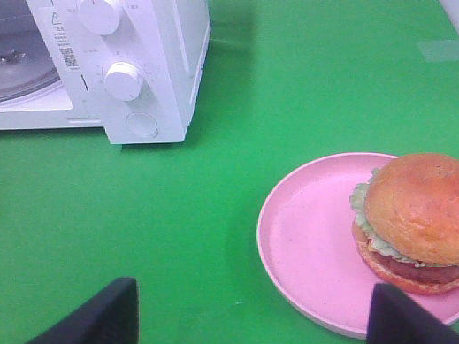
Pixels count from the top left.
In the pointing direction, the distance still to close between the jaws and the burger seen at <426, 222> is 20.2 centimeters.
In the photo, the pink plate seen at <309, 240> is found to the right of the gripper.
The gripper's remaining advance to be level with the pink plate seen at <309, 240> is 28.7 centimeters.
Measured sideways from the fingers, the position of the burger seen at <426, 222> is 13.2 centimeters right.
